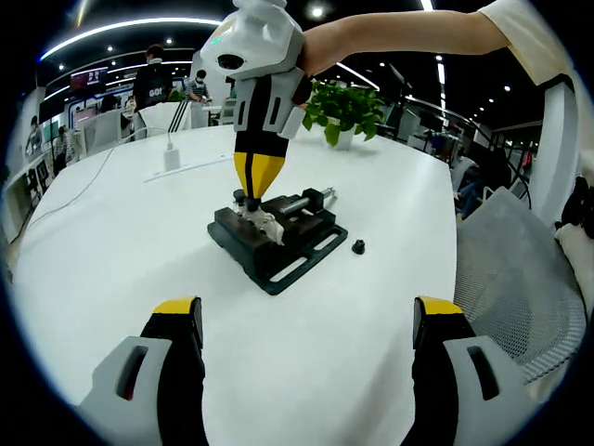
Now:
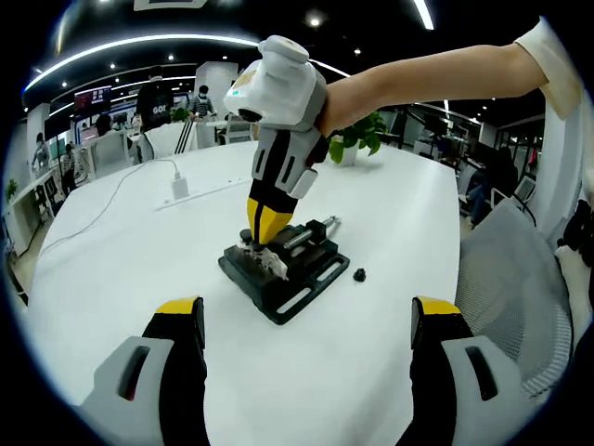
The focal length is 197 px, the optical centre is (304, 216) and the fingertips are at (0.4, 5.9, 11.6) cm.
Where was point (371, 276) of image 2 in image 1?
[370, 249]
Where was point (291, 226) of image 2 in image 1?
[286, 196]
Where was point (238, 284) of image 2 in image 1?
[229, 251]
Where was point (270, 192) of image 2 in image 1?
[258, 139]
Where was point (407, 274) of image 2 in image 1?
[406, 252]
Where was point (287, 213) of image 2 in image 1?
[279, 157]
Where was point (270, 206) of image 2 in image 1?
[261, 152]
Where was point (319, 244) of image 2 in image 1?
[316, 213]
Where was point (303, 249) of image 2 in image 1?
[298, 218]
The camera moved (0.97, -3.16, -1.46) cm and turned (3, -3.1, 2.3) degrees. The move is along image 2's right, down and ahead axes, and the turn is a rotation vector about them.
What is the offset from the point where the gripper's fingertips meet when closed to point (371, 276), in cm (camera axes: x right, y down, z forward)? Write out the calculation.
In image 1: (370, 249)
Lens distortion: too large to triangulate
Depth by eye ~ 26.9 cm
Right of the camera ~ 9.8 cm
Down from the camera ~ 8.9 cm
From the fingertips = (right, down, depth) - fingertips = (9.8, 8.9, 26.9) - (0.4, 5.9, 11.6) = (9.4, 3.0, 15.3) cm
Between the fingers? no
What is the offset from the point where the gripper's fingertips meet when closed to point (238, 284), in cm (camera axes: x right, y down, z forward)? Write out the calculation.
In image 1: (229, 251)
Lens distortion: too large to triangulate
Depth by eye ~ 22.5 cm
Right of the camera ~ -8.2 cm
Down from the camera ~ 8.6 cm
From the fingertips = (right, down, depth) - fingertips = (-8.2, 8.6, 22.5) - (0.4, 5.9, 11.6) = (-8.6, 2.7, 10.9) cm
Between the fingers? no
